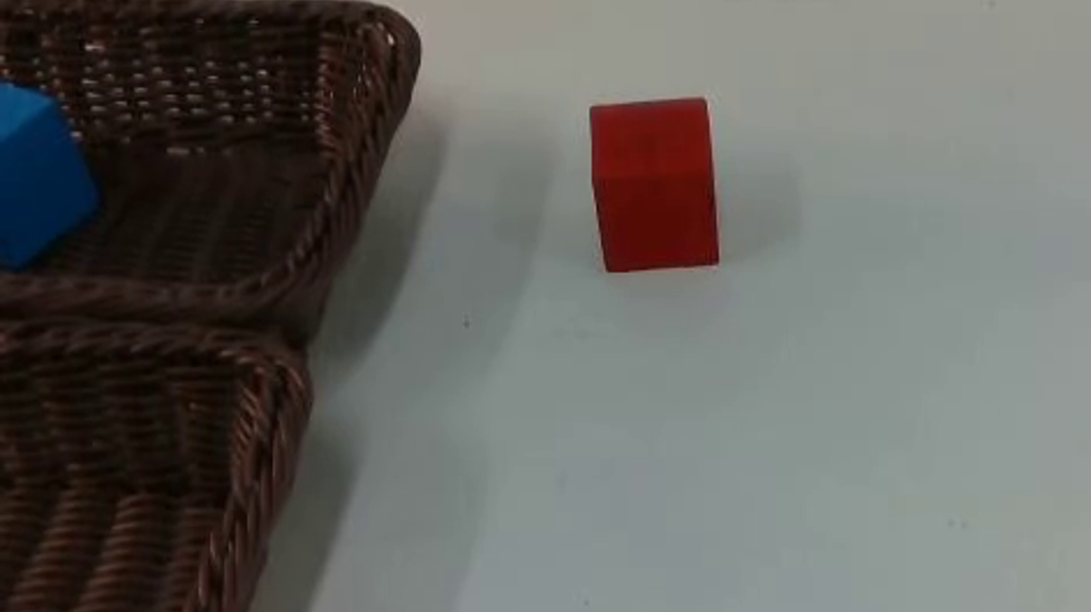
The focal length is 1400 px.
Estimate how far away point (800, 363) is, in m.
0.55
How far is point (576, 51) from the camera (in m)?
0.69
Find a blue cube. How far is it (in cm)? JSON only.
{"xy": [49, 192], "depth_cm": 57.0}
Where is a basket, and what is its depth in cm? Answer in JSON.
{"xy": [146, 435], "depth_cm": 48.8}
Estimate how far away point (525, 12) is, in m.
0.72
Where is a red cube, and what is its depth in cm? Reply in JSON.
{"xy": [650, 146], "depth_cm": 56.0}
